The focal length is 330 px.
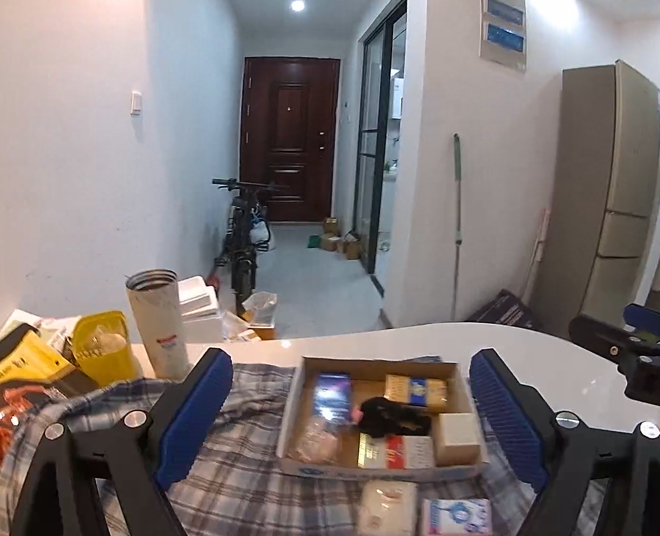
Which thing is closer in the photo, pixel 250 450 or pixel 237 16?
pixel 250 450

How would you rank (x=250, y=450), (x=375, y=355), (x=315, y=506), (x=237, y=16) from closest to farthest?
(x=315, y=506) → (x=250, y=450) → (x=375, y=355) → (x=237, y=16)

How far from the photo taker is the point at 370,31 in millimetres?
2335

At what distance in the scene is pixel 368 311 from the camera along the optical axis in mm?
2230

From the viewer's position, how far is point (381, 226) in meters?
2.838

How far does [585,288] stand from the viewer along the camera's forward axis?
137.4 cm

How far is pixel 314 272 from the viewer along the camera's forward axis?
282.0 centimetres

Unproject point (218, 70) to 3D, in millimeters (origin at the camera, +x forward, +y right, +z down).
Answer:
(2255, -964, -1636)

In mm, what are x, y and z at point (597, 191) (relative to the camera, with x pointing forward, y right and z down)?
(1252, 1401, -402)

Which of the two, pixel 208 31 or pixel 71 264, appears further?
pixel 208 31

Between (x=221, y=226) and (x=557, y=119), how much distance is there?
2.892 m

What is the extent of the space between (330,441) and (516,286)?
74.10 inches

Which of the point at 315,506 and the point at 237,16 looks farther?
the point at 237,16

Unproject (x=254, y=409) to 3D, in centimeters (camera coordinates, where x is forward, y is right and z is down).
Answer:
(41.4, -10.7, 19.5)

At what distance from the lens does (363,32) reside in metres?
2.471

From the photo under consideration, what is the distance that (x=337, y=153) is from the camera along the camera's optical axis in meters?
3.873

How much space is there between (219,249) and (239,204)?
0.749 metres

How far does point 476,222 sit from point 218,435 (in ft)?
5.345

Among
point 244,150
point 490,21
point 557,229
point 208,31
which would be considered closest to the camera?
point 490,21

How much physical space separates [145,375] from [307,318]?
1.682m

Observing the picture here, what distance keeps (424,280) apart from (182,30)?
1.940 meters

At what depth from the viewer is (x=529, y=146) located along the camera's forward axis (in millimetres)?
1499

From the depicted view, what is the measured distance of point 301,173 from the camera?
4.044m
